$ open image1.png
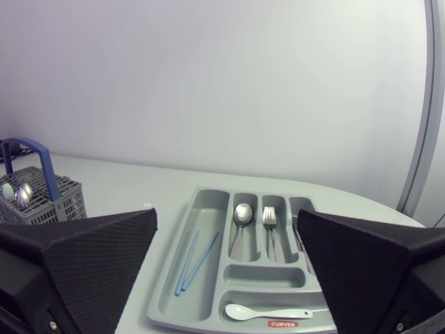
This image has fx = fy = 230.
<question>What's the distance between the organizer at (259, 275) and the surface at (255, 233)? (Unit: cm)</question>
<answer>Approximately 12.2 centimetres.</answer>
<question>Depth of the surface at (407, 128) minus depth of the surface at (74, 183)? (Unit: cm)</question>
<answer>Approximately 31.4 centimetres.</answer>
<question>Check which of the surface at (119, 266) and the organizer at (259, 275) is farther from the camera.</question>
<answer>The organizer at (259, 275).</answer>
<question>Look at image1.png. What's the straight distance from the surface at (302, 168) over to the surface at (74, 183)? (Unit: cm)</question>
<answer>Approximately 71.0 centimetres.</answer>
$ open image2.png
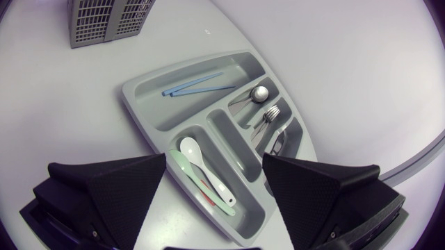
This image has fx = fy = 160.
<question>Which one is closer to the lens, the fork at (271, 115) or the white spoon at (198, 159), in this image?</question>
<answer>The white spoon.</answer>
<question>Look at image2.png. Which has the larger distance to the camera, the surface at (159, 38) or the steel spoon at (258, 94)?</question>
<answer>The steel spoon at (258, 94).</answer>
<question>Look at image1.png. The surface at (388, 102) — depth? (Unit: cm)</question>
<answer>Approximately 66.8 centimetres.</answer>
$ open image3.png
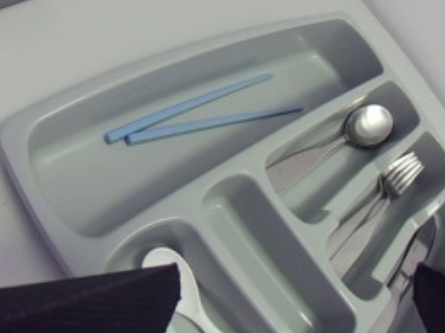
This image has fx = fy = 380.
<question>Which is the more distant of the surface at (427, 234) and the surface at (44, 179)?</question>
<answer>The surface at (427, 234).</answer>
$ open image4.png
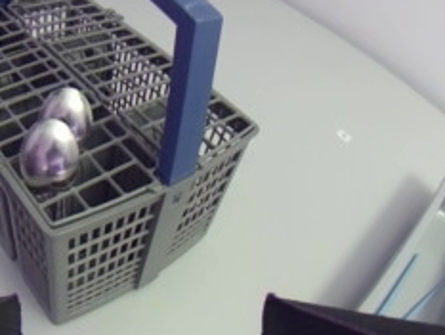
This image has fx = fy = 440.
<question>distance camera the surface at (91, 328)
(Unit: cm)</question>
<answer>Approximately 26.9 centimetres.</answer>
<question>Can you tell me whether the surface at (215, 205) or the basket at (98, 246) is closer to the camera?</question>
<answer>The basket at (98, 246).</answer>
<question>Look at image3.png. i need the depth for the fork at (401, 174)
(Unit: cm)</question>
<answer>Approximately 35.6 centimetres.</answer>
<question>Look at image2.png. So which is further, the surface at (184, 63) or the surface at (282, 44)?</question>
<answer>The surface at (282, 44).</answer>
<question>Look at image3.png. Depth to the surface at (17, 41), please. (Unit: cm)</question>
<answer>Approximately 24.3 centimetres.</answer>
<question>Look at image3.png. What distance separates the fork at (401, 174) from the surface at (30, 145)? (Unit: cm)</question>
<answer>Approximately 33.0 centimetres.</answer>
